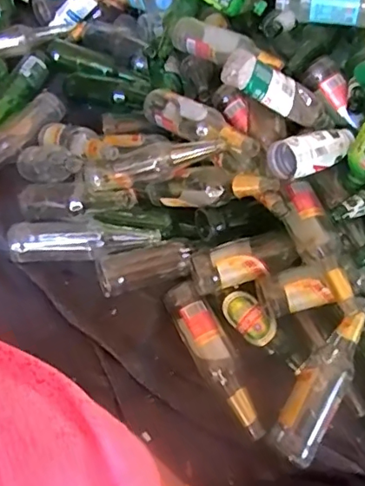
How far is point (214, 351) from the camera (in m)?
0.826
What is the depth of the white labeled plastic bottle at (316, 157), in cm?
86.2
